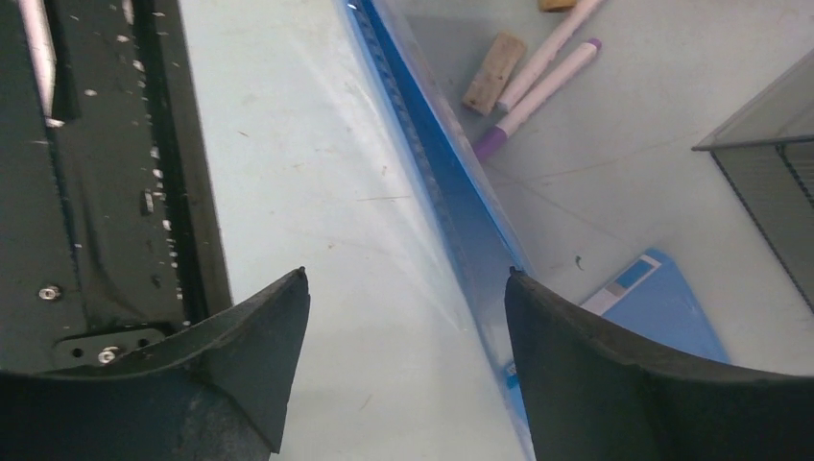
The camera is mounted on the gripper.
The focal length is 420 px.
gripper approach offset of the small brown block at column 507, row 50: 18.4 centimeters
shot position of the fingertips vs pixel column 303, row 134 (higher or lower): lower
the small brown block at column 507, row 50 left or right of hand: right
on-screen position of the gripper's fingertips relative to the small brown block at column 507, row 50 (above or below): below
